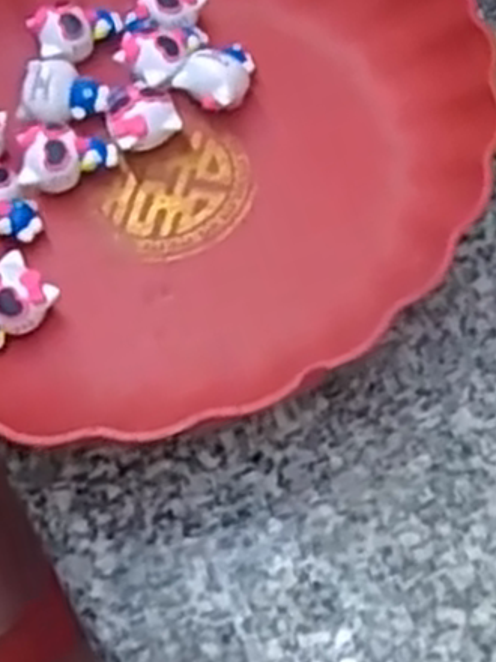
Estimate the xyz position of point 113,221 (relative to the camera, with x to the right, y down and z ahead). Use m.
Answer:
(-0.049, -0.041, 0.424)

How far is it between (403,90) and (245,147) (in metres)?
0.066

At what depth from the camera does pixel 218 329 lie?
1.308 feet

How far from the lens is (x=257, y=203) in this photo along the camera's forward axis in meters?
0.421

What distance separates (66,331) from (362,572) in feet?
0.439

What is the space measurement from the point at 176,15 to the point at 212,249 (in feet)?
0.338

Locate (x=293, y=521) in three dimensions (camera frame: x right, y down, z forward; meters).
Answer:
(0.015, 0.058, 0.366)

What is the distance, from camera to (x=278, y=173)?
17.15 inches

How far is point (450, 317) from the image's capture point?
0.391 metres

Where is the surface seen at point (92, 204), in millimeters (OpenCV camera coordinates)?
(-58, -47, 429)

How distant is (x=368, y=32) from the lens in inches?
17.59

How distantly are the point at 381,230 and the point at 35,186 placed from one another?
12.9 centimetres

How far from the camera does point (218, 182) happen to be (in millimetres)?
428

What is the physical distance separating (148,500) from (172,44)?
0.581 feet

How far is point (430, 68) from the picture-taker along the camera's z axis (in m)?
0.420

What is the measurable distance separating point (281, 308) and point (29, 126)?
0.124 m

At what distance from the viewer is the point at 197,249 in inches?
16.33

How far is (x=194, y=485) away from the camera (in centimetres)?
37.7
